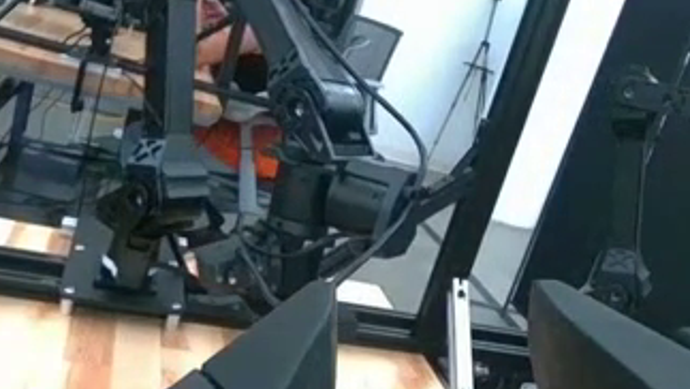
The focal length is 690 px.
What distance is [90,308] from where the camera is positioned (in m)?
0.717

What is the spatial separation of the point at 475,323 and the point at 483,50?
4.022 metres

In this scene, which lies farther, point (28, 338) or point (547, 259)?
point (547, 259)

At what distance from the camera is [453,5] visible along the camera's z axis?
4552 mm

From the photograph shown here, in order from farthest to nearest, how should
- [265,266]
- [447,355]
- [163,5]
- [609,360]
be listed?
[447,355]
[163,5]
[265,266]
[609,360]

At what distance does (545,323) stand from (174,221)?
0.641 m

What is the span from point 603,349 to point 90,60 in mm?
1914

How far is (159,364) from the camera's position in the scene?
26.05 inches

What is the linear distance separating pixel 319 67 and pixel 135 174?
22.3 cm

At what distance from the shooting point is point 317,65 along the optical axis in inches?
23.60

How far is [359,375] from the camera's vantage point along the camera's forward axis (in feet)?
2.462

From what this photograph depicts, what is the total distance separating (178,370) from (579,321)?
62.4 centimetres

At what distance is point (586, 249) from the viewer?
285.5 centimetres

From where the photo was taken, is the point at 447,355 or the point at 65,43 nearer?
the point at 447,355

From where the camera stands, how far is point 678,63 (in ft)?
8.659

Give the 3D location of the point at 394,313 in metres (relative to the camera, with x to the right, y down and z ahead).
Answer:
(0.063, 0.150, 0.873)

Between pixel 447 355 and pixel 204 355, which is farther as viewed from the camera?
pixel 447 355

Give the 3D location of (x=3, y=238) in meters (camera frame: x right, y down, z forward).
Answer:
(-0.384, 0.049, 0.792)

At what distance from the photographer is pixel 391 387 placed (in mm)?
745

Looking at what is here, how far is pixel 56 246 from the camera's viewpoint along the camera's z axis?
2.630 ft

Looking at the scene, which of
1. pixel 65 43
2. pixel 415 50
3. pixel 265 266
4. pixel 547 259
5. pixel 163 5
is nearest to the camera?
pixel 265 266

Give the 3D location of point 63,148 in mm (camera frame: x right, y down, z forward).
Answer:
(-1158, -189, 2897)
